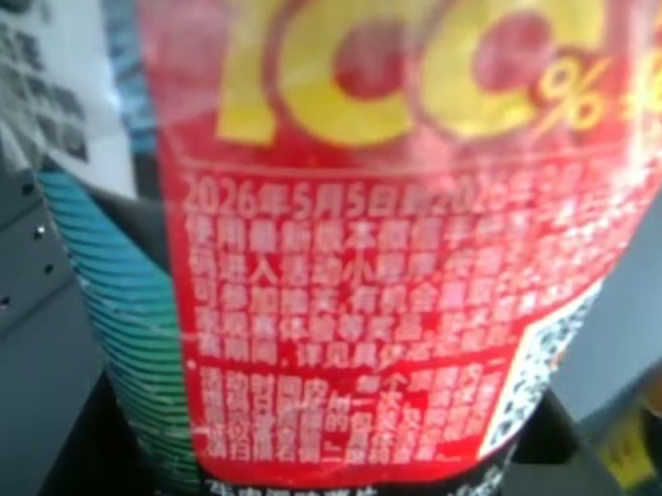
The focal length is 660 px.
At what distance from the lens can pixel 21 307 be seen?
27.0 cm

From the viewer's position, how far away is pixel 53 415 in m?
0.254

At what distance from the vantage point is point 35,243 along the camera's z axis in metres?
0.261

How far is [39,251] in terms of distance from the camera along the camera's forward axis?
26.5 cm

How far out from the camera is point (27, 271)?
0.867 ft

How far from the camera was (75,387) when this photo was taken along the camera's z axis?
264 mm

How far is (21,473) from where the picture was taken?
23.5 centimetres

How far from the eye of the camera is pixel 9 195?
23.8cm
